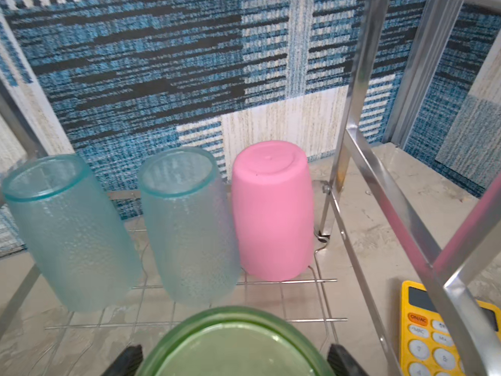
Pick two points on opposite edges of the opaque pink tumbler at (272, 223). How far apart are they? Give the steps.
Physical size ≈ 11.7 cm
Edge pixels: (271, 140), (274, 281)
Apparent size = √((274 - 271)² + (281 - 140)²) = 141 px
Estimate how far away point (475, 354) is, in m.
0.107
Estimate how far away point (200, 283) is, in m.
0.214
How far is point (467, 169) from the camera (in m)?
0.429
